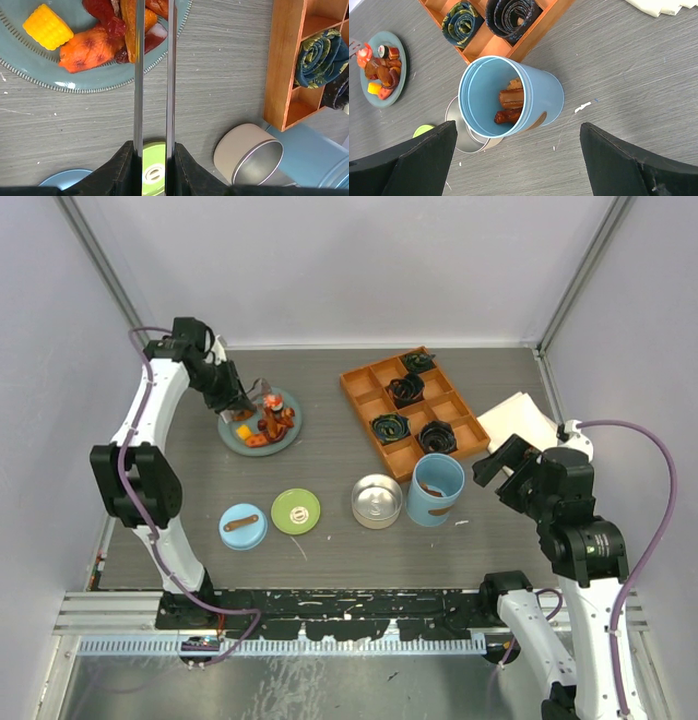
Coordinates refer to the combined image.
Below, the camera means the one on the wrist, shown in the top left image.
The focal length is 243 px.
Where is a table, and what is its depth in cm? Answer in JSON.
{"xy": [49, 130], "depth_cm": 29.1}
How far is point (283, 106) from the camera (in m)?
0.404
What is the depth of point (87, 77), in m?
0.258
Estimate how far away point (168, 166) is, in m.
0.120
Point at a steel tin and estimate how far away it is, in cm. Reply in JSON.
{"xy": [253, 161], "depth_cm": 49.3}
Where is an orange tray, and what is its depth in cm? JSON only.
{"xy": [288, 43], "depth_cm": 34.4}
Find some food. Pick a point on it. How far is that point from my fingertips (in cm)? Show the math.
Where the fingertips would meet: at (151, 146), depth ≈ 14.9 cm
Food: at (90, 50), depth ≈ 23.5 cm
Ahead = object depth - fingertip depth = 23.5 - 14.9 = 8.6 cm
Right of the fingertips ≈ -6.1 cm
Down from the fingertips ≈ -8.3 cm
Total distance = √(ahead² + right² + down²) = √(8.6² + (-6.1)² + (-8.3)²) = 13.4 cm
